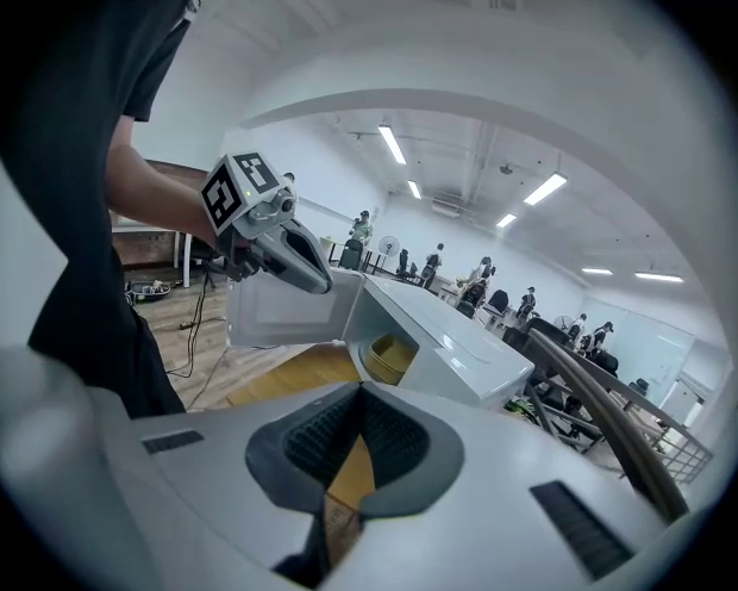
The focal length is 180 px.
Query: Depth reading at the point at column 339, row 207?
A) 9.7 m B) 4.4 m
Result: B) 4.4 m
Query: How far off is the point at column 208, row 319 from whoever took this picture?
A) 0.7 m B) 1.4 m C) 0.3 m
Result: B) 1.4 m
Query: closer one? the point at column 517, row 275 / the container at column 394, row 355
A) the point at column 517, row 275 B) the container at column 394, row 355
Result: B) the container at column 394, row 355
Query: i need the depth for the point at column 502, row 191
A) 7.9 m B) 1.7 m C) 3.6 m D) 0.8 m
Result: C) 3.6 m
